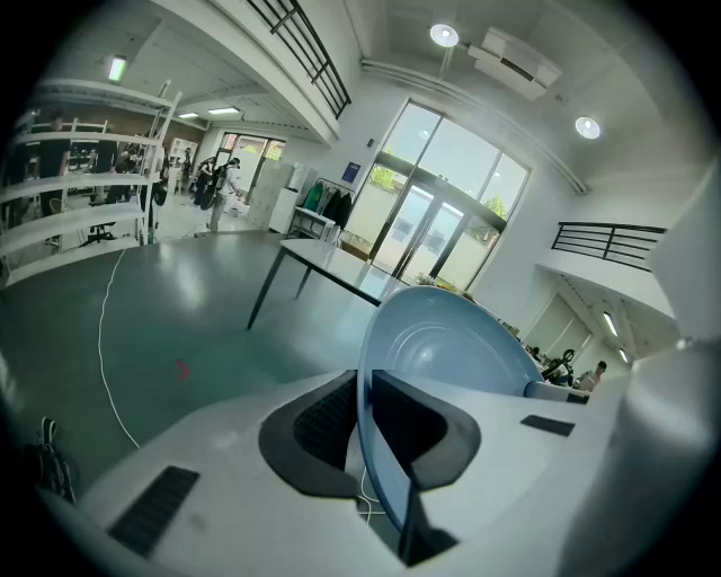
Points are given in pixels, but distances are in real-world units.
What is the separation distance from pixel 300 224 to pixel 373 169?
210.2 cm

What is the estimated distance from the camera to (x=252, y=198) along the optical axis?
3.342m

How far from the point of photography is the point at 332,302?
1.928 m

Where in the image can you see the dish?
[451,355]

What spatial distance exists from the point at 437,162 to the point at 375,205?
5.656ft

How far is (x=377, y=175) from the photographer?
3.444 m

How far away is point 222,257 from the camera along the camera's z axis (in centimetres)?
173.5

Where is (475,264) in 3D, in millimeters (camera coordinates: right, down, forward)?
(2650, -565, 3563)

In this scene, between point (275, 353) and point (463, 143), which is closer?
point (275, 353)

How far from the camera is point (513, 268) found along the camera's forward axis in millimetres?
3032

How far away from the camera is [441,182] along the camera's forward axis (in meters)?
3.175

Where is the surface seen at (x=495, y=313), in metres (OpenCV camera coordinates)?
(3.036, 0.593, 3.330)

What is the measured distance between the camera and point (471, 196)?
316.4 centimetres

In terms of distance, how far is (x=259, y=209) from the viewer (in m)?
3.388

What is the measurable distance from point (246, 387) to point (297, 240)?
976 millimetres

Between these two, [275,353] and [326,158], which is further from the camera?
[326,158]

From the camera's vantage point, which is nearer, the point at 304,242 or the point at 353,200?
the point at 304,242

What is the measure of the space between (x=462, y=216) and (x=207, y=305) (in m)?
4.472
